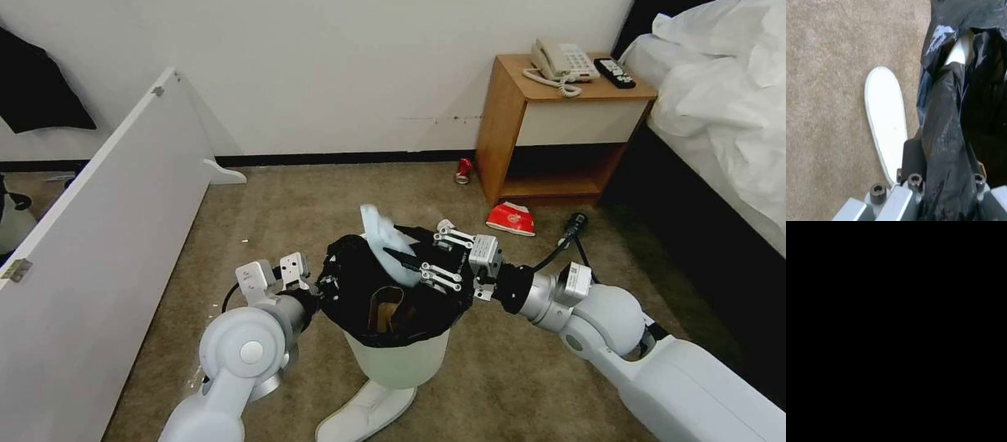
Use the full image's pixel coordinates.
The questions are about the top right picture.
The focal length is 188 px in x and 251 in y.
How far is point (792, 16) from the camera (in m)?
0.475
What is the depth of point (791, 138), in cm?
40.2
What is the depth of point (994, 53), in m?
0.127
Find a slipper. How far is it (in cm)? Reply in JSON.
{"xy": [886, 119], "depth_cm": 48.8}
